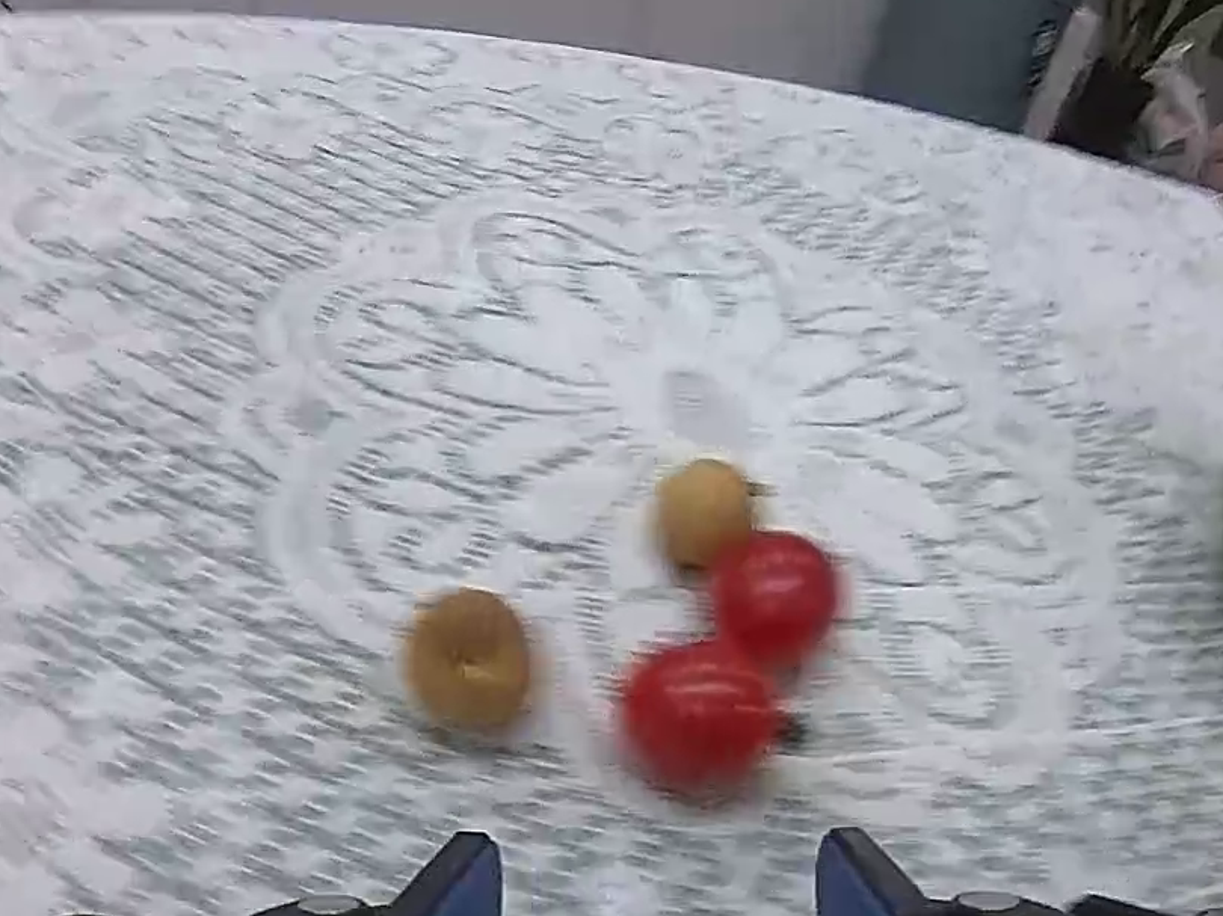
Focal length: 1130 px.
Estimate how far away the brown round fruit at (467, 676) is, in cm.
21.8
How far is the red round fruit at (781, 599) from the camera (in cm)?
24.7
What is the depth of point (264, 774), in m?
0.204
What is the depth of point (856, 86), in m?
1.630
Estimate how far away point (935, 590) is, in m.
0.293
